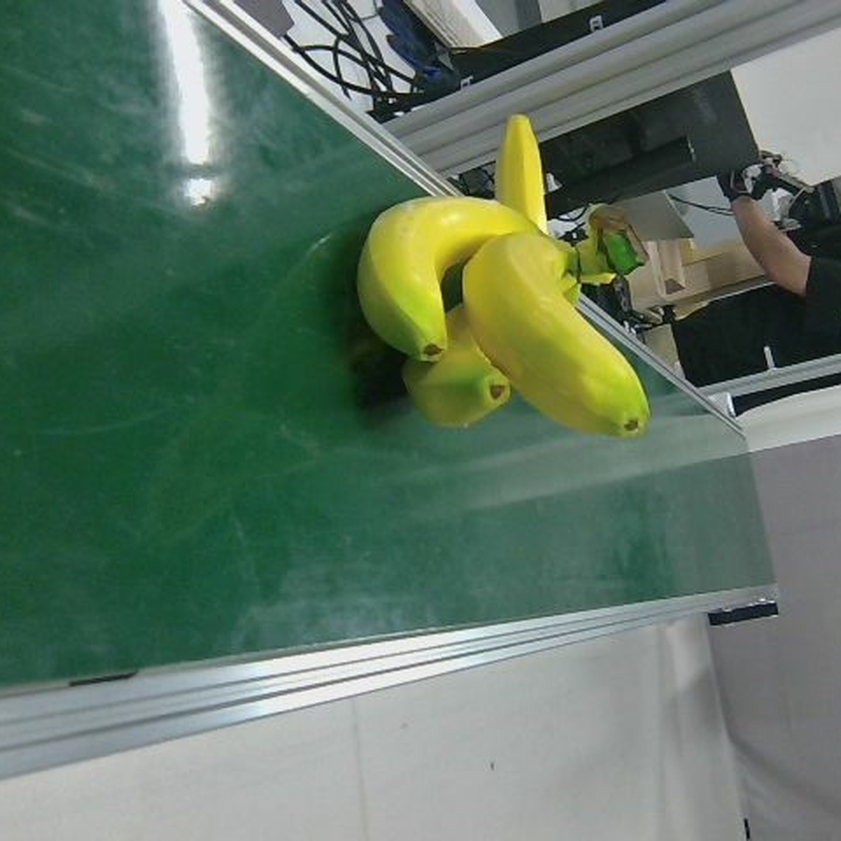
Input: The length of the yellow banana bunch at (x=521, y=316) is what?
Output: 4.4 inches.
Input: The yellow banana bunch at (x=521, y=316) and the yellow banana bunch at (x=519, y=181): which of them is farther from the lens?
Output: the yellow banana bunch at (x=519, y=181)
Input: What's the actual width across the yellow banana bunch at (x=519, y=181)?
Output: Approximately 1.2 inches.
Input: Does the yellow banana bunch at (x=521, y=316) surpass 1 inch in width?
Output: yes
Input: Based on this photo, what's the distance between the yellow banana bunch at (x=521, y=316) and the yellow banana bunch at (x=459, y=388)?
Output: approx 1.8 inches
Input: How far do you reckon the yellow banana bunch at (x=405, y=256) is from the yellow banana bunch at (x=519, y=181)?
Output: 6.5 inches
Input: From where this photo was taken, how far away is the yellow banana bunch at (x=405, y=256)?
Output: 14.5 inches.
